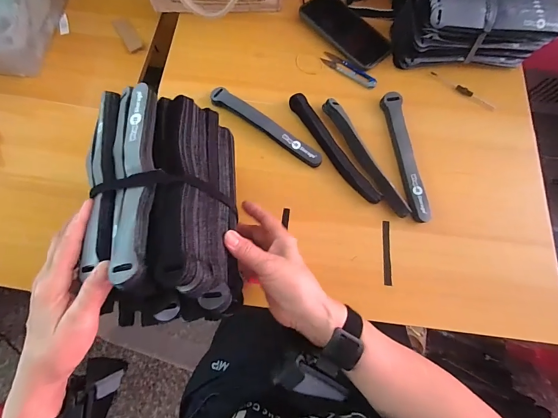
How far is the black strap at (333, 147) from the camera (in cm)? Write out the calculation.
Edges: (291, 96), (375, 204)
Physical size ≈ 19.8 cm
Size in pixels = √((375 - 291)² + (204 - 96)²) = 137 px
Focal length ≈ 310 px
Distance = focal length × physical size / size in pixels = 310 × 19.8 / 137 = 44.8 cm
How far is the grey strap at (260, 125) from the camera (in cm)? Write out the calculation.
Edges: (212, 91), (321, 162)
Physical size ≈ 19.5 cm
Size in pixels = √((321 - 212)² + (162 - 91)²) = 130 px
Distance = focal length × physical size / size in pixels = 310 × 19.5 / 130 = 46.5 cm
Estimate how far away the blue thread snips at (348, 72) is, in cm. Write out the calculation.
Edges: (324, 56), (376, 85)
Physical size ≈ 9.8 cm
Size in pixels = √((376 - 324)² + (85 - 56)²) = 60 px
Distance = focal length × physical size / size in pixels = 310 × 9.8 / 60 = 50.6 cm
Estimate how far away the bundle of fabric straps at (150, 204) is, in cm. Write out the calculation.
Edges: (144, 84), (144, 325)
Physical size ≈ 24.4 cm
Size in pixels = 325 - 84 = 241 px
Distance = focal length × physical size / size in pixels = 310 × 24.4 / 241 = 31.4 cm
